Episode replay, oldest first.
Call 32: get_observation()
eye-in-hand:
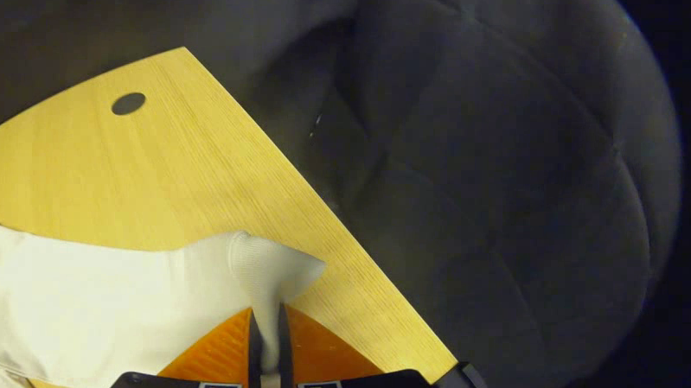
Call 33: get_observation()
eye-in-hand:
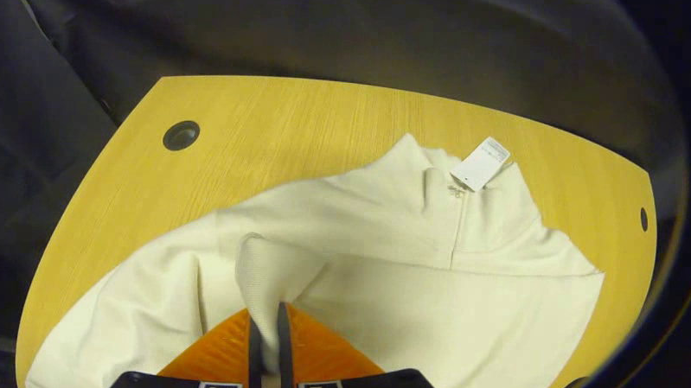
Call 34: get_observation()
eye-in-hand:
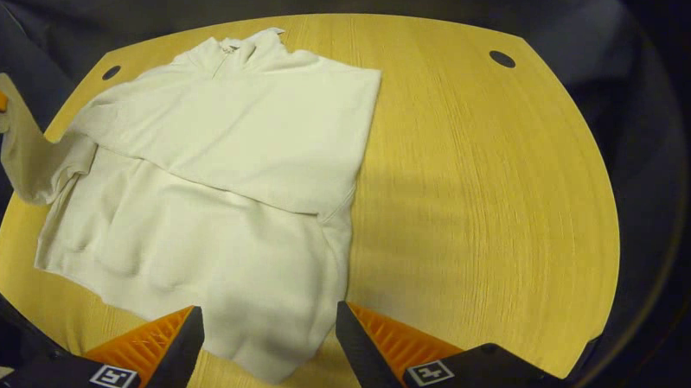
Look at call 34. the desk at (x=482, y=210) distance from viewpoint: 0.284 m
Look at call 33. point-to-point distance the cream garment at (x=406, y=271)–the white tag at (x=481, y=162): 0.174 m
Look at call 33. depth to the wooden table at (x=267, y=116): 0.329 m
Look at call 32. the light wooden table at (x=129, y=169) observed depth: 0.234 m
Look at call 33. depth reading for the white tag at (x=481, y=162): 0.300 m
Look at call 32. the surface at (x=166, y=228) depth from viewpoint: 0.214 m
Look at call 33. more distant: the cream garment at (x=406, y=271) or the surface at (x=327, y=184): The surface at (x=327, y=184)
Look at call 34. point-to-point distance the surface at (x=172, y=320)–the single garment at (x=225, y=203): 0.172 m
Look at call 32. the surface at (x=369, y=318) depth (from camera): 0.219 m
